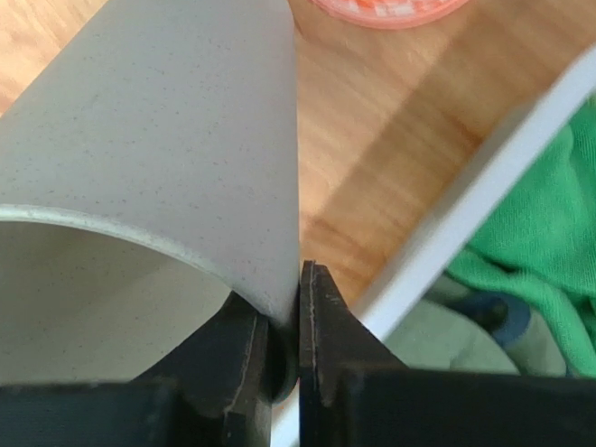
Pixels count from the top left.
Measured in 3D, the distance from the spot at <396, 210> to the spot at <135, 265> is 21.3 cm.
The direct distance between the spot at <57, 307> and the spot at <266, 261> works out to 7.1 cm.
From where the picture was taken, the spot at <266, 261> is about 10.9 cm away.
